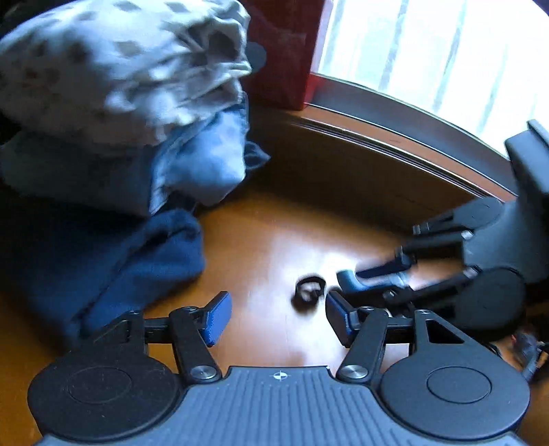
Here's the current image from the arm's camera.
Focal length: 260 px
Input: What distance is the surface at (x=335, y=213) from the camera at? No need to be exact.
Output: Somewhere near 29 centimeters.
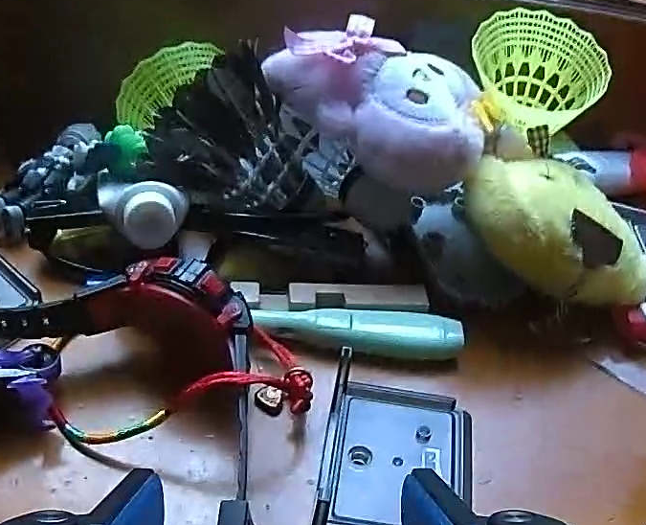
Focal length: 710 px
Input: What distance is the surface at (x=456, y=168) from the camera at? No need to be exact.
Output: Somewhere near 27 centimeters.
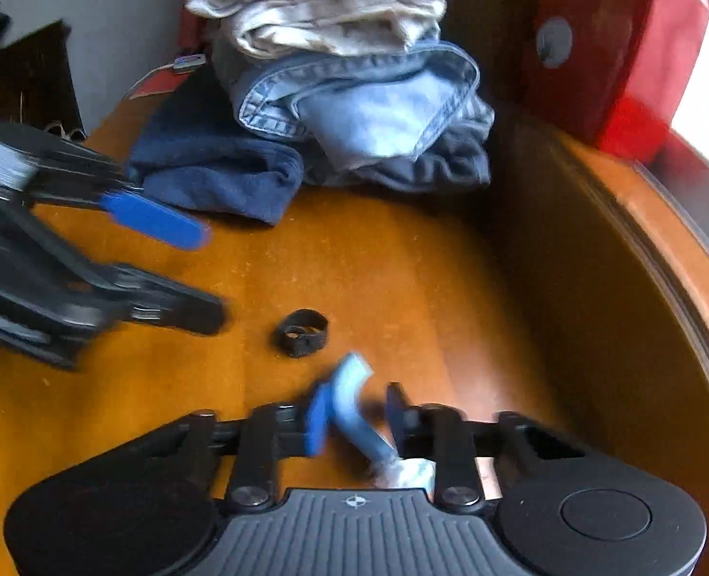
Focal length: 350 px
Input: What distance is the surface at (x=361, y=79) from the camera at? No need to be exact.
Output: Somewhere near 20 centimeters.
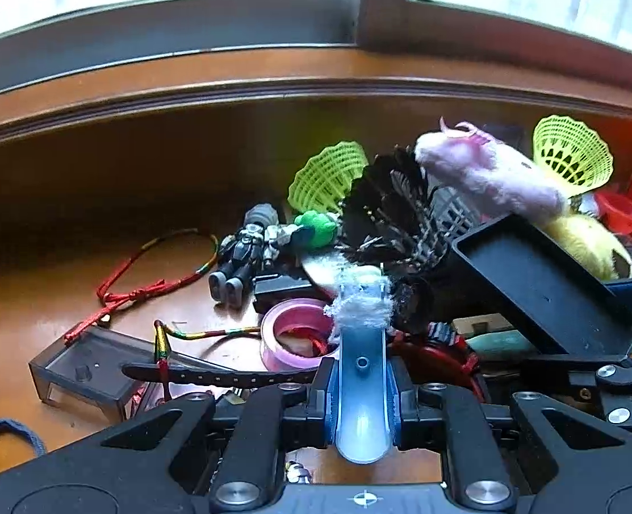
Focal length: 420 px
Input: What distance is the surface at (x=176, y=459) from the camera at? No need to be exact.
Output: Somewhere near 7 centimeters.
